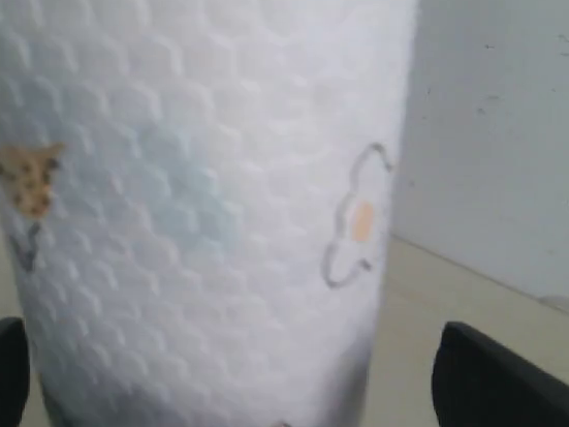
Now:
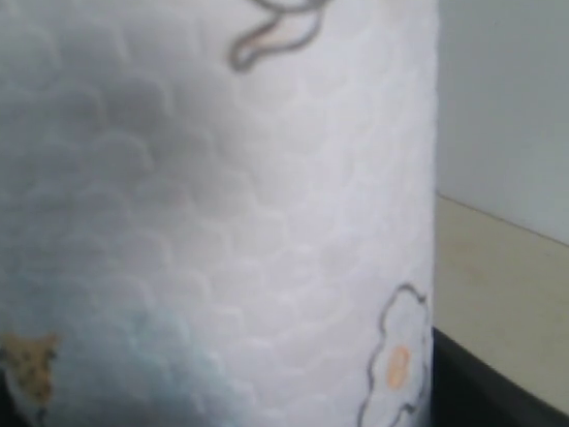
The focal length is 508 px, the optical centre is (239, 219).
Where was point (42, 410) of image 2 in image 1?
moved
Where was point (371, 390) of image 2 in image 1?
moved
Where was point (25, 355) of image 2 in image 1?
moved
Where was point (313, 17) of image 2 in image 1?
out of view
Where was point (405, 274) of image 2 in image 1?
moved
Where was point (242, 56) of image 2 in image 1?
out of view
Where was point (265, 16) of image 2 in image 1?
out of view
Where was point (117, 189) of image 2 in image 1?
out of view
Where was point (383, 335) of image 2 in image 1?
moved
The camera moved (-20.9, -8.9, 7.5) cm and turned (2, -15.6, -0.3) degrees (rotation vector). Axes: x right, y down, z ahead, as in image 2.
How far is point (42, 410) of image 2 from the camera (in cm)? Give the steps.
Same point in image 1: it moved, so can't triangulate
Depth by eye ≈ 7.0 cm
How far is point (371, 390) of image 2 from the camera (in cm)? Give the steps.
Same point in image 1: it moved, so can't triangulate
Depth by eye ≈ 7.0 cm
